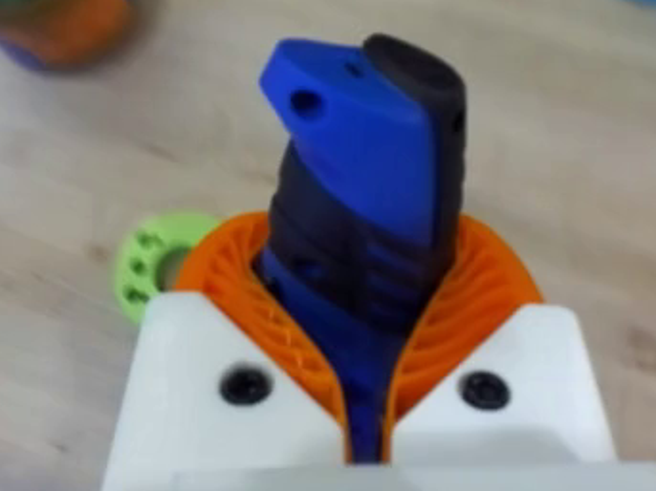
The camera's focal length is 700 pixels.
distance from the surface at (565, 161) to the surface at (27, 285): 406 millimeters
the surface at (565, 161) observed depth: 528 millimeters
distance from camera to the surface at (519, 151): 532 millimeters
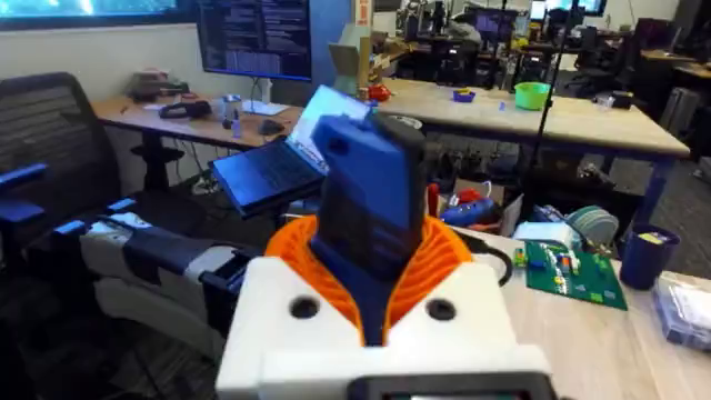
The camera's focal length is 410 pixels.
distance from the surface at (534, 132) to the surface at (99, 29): 2346 millimeters
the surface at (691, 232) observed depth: 2502 millimeters
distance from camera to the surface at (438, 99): 2469 millimeters
